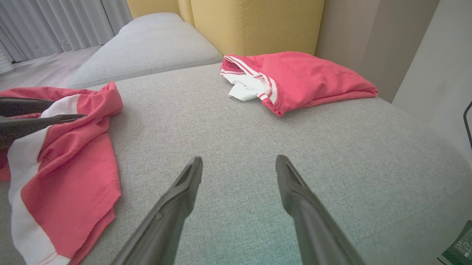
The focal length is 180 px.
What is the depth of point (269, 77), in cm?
26.3
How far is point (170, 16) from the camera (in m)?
1.715
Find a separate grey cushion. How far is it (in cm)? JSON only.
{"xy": [158, 45], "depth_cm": 70.3}
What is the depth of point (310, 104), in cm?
26.0
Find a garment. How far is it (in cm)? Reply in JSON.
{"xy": [295, 80], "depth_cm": 26.5}
